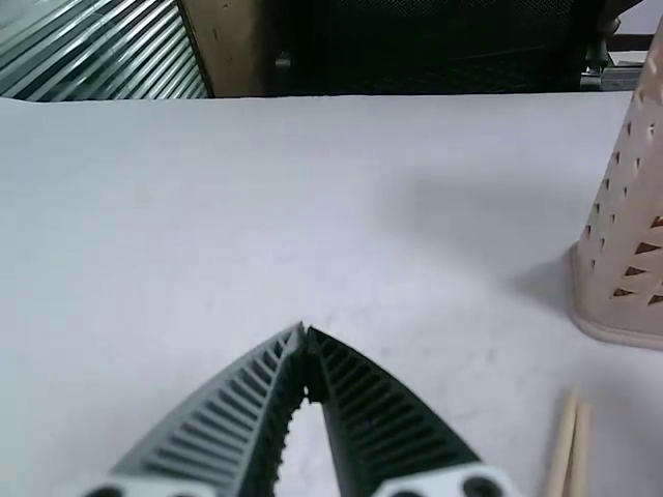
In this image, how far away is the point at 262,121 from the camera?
470mm

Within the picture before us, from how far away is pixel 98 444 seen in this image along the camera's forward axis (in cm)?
25.2

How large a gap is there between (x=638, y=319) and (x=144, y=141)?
1.463 ft

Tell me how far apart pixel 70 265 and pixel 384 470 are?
1.137ft

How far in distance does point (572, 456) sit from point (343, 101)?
0.372 meters

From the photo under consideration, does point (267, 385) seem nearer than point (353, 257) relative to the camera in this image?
Yes

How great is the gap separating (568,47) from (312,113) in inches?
17.94

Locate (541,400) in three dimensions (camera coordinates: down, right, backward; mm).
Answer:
(73, 104, -233)

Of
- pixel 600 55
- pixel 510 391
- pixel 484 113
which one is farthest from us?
pixel 600 55

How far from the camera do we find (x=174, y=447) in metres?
0.089

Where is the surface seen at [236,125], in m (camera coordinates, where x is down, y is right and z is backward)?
(-0.128, -0.094, -0.472)

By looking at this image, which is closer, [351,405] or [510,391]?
[351,405]

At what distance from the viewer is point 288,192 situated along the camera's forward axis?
1.257 ft

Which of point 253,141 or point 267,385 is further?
point 253,141

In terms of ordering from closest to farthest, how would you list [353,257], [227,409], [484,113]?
[227,409] → [353,257] → [484,113]

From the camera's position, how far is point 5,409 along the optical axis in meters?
0.278

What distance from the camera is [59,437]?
0.259 metres

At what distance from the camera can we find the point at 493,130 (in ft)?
1.314

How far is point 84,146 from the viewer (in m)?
0.493

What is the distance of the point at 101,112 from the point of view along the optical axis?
1.779ft

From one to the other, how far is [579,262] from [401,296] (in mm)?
104

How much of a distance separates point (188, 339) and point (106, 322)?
0.212 ft

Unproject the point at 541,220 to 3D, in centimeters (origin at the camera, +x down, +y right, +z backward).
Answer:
(-2.3, 14.4, -32.0)
